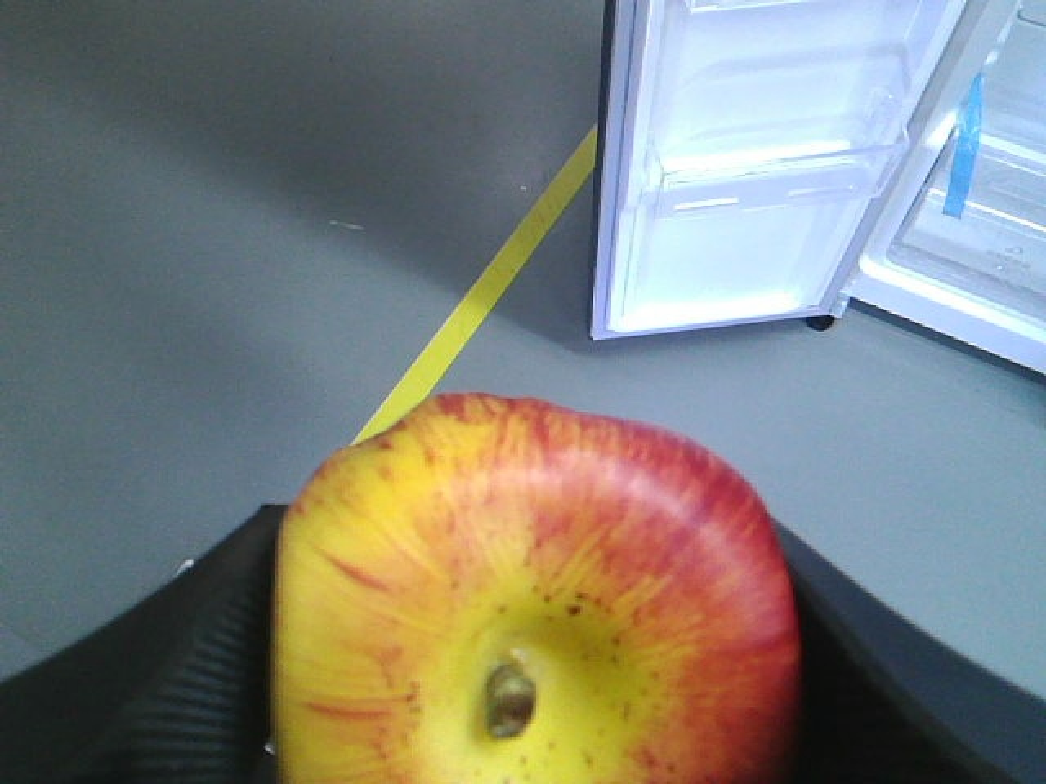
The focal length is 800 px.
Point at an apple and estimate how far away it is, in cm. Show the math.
Pixel: (535, 592)
Endpoints: (275, 588), (790, 588)
Apparent size = 790 - 275 = 515 px
Actual size ≈ 6.0 cm
Distance = focal length · actual size / apparent size = 800 · 6.0 / 515 = 9.3 cm
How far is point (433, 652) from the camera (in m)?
0.091
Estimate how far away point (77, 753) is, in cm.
7.3
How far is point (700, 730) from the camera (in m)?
0.092
